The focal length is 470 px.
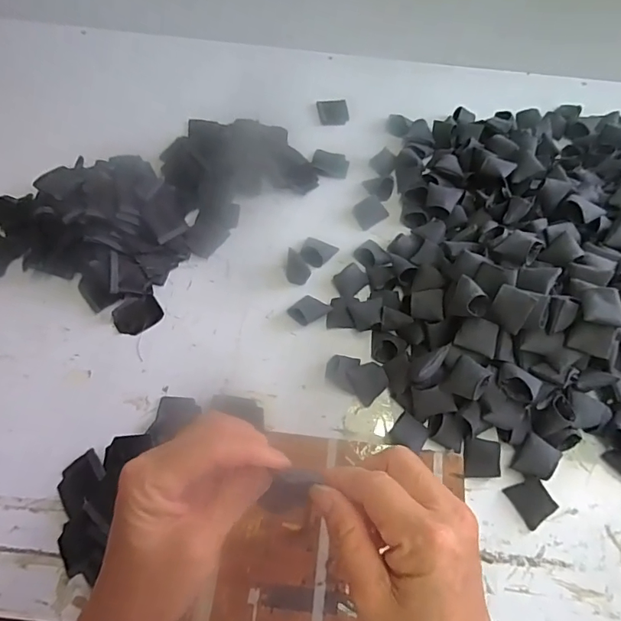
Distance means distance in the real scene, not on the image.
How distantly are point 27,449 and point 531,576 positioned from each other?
20.16 inches

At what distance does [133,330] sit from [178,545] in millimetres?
373

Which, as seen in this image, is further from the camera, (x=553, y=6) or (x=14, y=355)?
(x=553, y=6)

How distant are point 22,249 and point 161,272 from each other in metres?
0.181

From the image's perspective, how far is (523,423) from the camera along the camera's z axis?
489 mm

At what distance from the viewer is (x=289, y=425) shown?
0.495m

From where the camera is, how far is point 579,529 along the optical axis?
466 mm

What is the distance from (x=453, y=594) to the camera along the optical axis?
7.88 inches

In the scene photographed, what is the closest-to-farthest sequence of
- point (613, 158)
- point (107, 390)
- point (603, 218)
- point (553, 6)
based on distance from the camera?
point (107, 390) < point (603, 218) < point (613, 158) < point (553, 6)

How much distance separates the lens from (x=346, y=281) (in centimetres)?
58.6

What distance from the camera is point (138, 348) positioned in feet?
1.769

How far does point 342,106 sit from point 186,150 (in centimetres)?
26.3

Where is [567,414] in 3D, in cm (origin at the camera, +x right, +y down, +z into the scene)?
(27.0, 10.9, 49.1)

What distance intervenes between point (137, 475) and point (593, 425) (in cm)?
47.7

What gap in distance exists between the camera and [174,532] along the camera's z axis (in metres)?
0.217

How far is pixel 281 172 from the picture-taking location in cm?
67.5

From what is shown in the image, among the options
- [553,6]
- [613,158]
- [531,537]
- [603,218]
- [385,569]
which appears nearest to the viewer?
[385,569]

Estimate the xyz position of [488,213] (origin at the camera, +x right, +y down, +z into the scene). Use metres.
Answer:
(0.234, -0.127, 0.616)

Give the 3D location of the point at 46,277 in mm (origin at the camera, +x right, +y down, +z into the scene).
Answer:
(-327, -41, 579)

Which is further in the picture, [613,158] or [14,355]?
[613,158]

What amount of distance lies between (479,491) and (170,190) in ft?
1.691

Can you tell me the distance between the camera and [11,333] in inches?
21.20

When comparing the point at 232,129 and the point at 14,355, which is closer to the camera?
the point at 14,355
